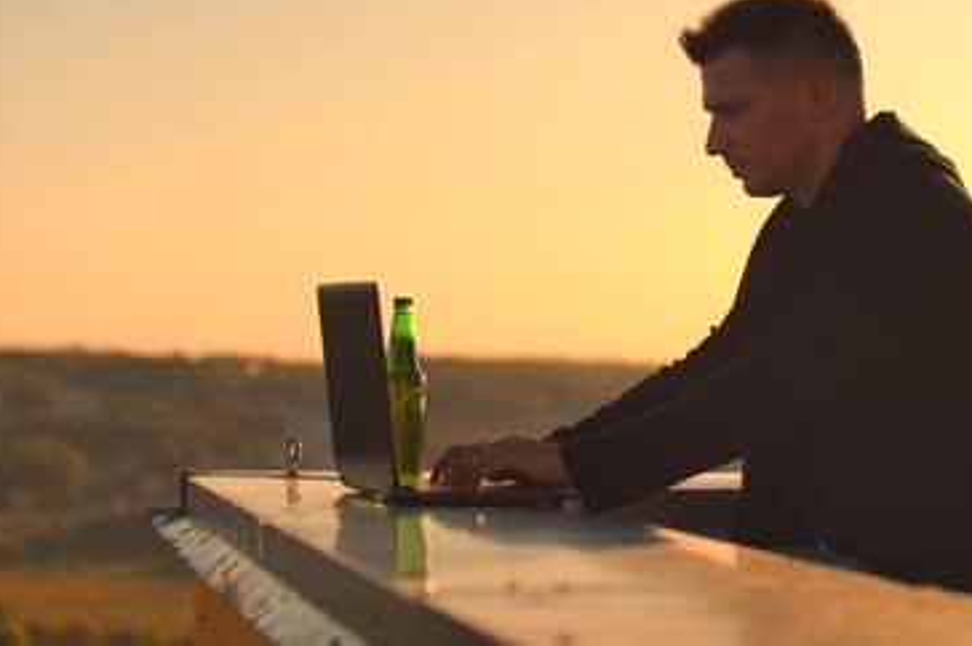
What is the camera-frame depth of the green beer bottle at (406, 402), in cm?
329.1
